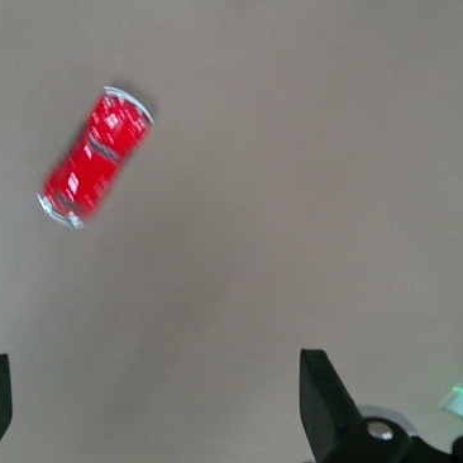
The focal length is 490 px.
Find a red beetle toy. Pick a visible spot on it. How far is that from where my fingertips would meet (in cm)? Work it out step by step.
Where the fingertips would meet: pixel (157, 361), depth ≈ 16.4 cm
Red beetle toy: pixel (79, 182), depth ≈ 38.7 cm
Ahead = object depth - fingertip depth = 38.7 - 16.4 = 22.3 cm
Right of the fingertips ≈ -7.6 cm
Down from the fingertips ≈ -5.7 cm
Straight-line distance = sqrt(ahead^2 + right^2 + down^2) = sqrt(22.3^2 + (-7.6)^2 + (-5.7)^2) = 24.2 cm
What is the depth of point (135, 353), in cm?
46.4
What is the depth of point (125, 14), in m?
0.37
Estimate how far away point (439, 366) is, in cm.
52.5
